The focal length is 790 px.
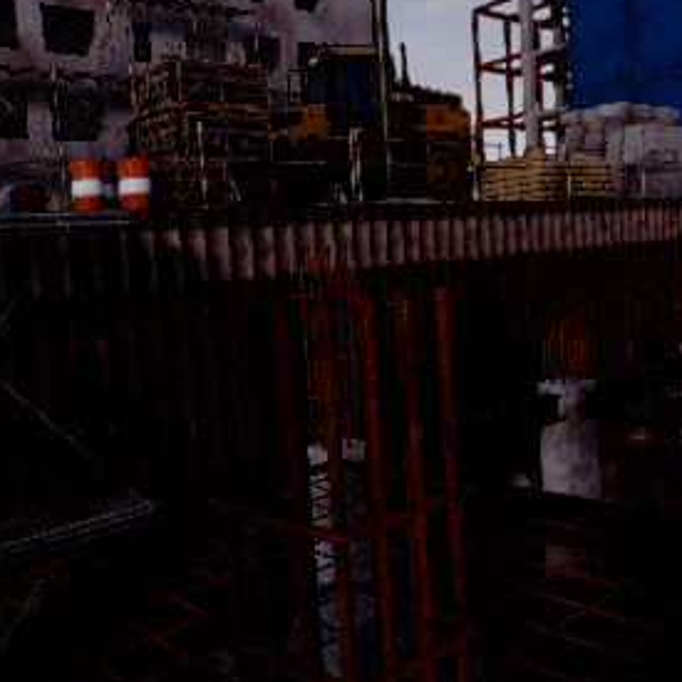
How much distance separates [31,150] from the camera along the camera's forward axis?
34669 millimetres

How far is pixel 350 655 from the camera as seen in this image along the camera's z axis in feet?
6.44

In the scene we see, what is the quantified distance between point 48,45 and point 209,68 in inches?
1282

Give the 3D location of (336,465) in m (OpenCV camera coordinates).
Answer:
(-0.02, 0.29, 1.91)

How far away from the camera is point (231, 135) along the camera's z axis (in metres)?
14.5

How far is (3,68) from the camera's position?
32.6 m

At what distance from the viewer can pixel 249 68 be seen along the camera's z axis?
48.2 feet

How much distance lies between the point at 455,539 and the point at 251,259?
11763 mm

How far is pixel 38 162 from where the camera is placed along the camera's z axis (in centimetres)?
3320

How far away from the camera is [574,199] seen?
2138cm

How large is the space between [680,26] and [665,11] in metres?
1.28

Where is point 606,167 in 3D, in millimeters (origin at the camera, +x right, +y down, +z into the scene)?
(7568, -5111, 24662)

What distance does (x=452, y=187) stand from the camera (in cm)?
2110

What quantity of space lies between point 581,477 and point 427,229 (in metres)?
6.50

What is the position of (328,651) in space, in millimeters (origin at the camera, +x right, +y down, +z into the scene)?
(-204, 3705, 9582)

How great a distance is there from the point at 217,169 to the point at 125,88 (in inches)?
1068

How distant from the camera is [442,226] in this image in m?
17.5
